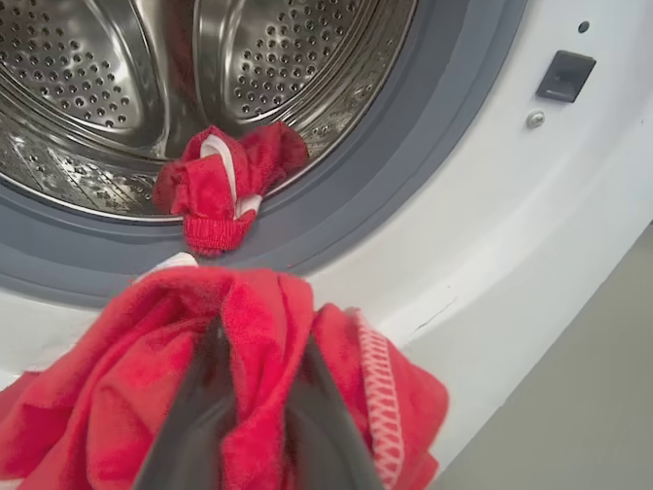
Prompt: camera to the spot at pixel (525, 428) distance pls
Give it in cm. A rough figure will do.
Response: approximately 65 cm

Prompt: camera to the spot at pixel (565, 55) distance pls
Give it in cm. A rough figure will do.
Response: approximately 23 cm

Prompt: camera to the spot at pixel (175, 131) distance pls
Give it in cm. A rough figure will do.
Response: approximately 52 cm

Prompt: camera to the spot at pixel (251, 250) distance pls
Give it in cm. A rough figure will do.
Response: approximately 27 cm

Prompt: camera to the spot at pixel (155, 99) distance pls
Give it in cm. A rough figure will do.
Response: approximately 50 cm

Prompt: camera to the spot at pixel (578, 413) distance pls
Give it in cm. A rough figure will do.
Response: approximately 70 cm

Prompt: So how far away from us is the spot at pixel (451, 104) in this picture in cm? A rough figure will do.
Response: approximately 23 cm

